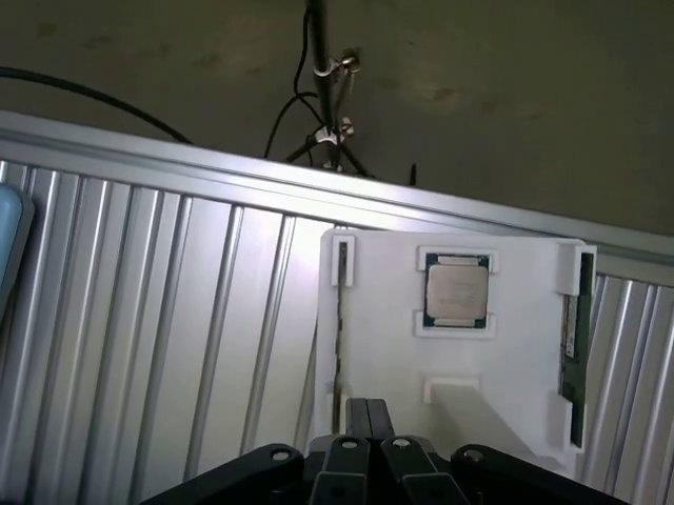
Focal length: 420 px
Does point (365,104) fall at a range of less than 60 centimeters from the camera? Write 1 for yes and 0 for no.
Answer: 0
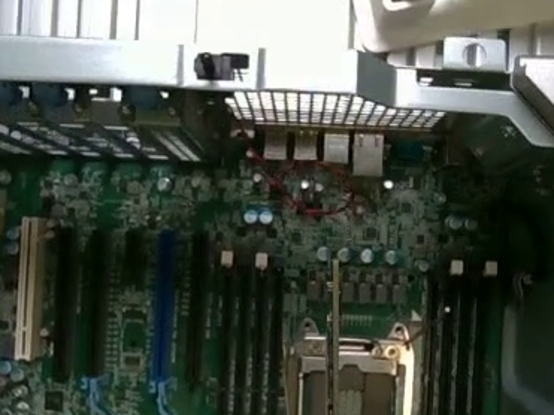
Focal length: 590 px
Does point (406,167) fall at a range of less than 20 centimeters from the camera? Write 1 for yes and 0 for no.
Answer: 0
